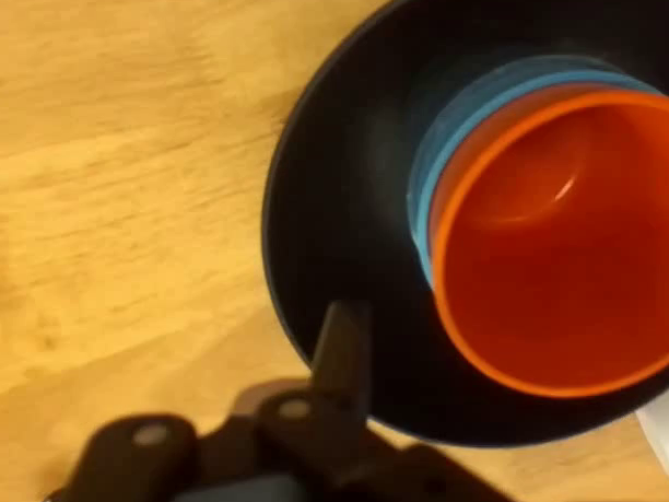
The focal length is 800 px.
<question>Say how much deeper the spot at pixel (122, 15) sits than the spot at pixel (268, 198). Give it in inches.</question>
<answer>1.5 inches</answer>
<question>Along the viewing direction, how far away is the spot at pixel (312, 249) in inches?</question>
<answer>10.5 inches</answer>
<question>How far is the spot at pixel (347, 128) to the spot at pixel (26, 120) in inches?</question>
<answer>4.3 inches</answer>
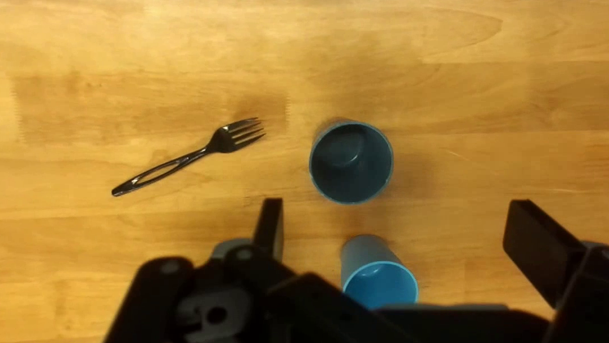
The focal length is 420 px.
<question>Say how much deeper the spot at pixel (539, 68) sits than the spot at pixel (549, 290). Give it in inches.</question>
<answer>12.2 inches</answer>
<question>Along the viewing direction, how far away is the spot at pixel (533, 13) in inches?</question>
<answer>16.7 inches</answer>
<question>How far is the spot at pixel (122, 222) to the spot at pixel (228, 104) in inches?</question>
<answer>7.0 inches</answer>
